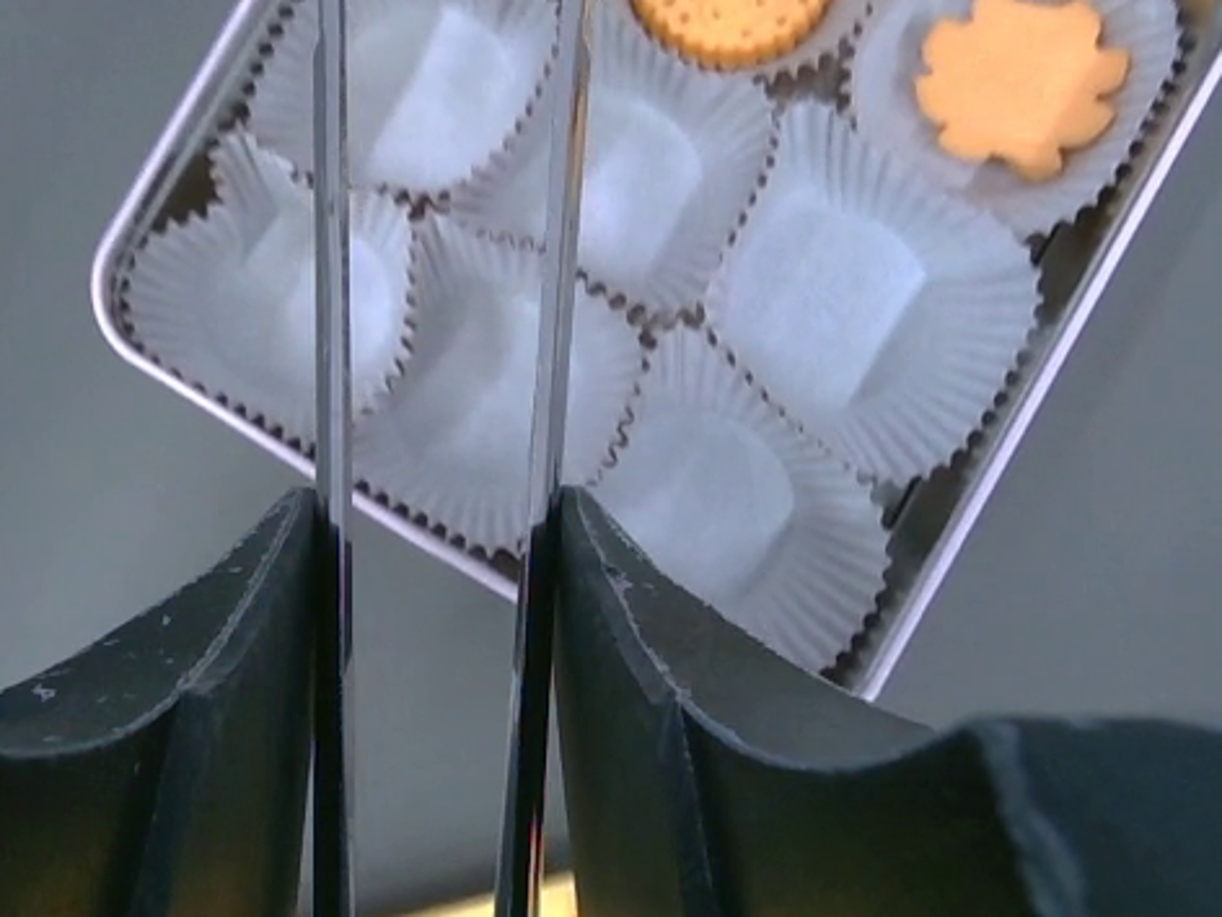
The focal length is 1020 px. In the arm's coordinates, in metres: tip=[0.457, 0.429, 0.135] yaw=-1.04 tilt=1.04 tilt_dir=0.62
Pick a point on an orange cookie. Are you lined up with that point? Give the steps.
Orange cookie: pixel (1016, 81)
Going straight down, the gripper lands at: (491, 519)
Error right in the image ≈ 0.120 m
Error up in the image ≈ 0.099 m
Image right, in the arm's axes = (cos(yaw), sin(yaw)) = (cos(-1.04), sin(-1.04)) = (0.506, -0.862)
Image up, in the arm's axes = (-sin(yaw), cos(yaw)) = (0.862, 0.506)
Move = error right × image right + error up × image up = 0.120 × (0.506, -0.862) + 0.099 × (0.862, 0.506) = (0.146, -0.053) m
Target = tip + move = (0.457, 0.429) + (0.146, -0.053) = (0.603, 0.376) m
Distance to move = √(0.146² + (-0.053)²) = 0.155 m
Lined up (within 0.02 m)? 0.155 ≥ 0.02, so no
